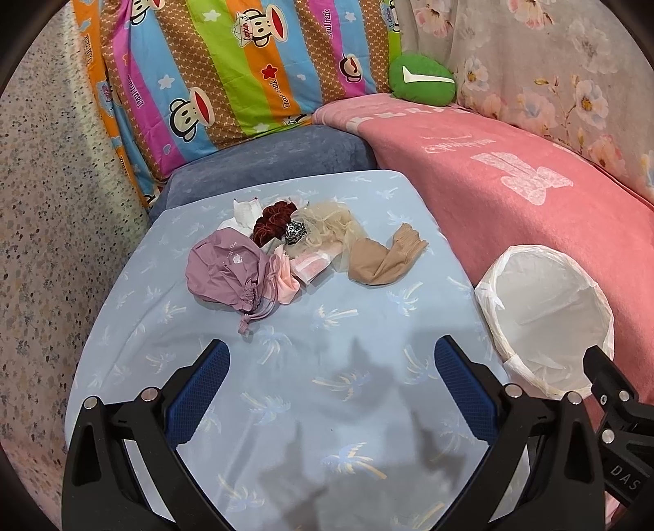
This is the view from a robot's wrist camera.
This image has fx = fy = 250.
Please report the distance between the lens and the dark red scrunchie at (272, 223). Tell me briefly.
Depth: 358 mm.

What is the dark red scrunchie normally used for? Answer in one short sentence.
It is normally used for tying back hair.

Tell me how far it is between the dark red scrunchie at (272, 223) and the basket at (544, 315). Tell me briefly.
roughly 513 mm

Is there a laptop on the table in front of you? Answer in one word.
No

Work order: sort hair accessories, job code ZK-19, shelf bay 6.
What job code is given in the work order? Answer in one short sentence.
The job code is ZK-19.

Compute the depth of the point at (408, 441) in camera coordinates. Tell me briefly.
183 mm or so.

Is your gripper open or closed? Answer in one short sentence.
My gripper is open.

